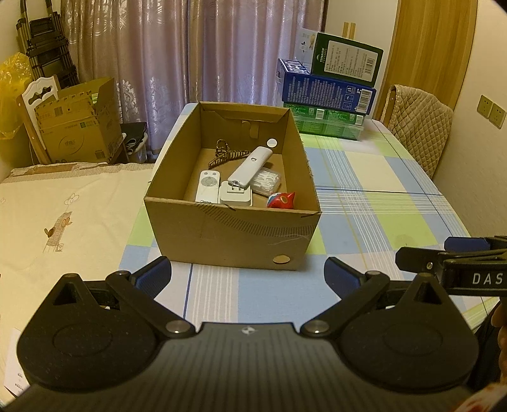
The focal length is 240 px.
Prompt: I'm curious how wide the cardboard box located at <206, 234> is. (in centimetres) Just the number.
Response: 21.9

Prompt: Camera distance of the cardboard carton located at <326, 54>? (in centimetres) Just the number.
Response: 52.1

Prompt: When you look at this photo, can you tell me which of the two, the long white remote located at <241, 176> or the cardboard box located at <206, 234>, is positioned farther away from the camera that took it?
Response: long white remote

